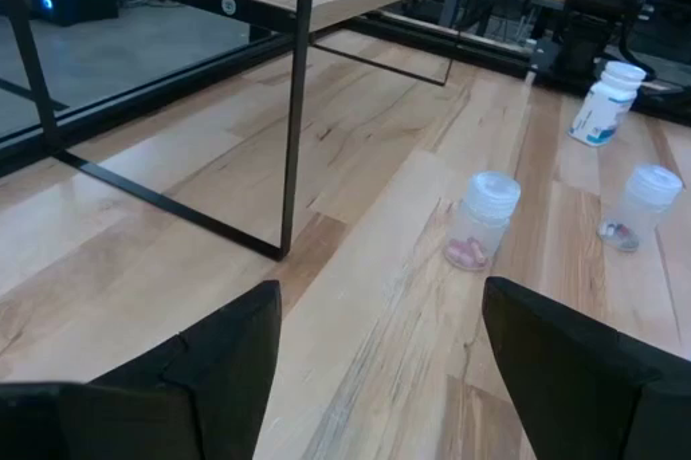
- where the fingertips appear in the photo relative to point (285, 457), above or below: above
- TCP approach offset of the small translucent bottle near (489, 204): 16 cm
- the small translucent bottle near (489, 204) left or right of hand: right
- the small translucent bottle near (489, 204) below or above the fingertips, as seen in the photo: above
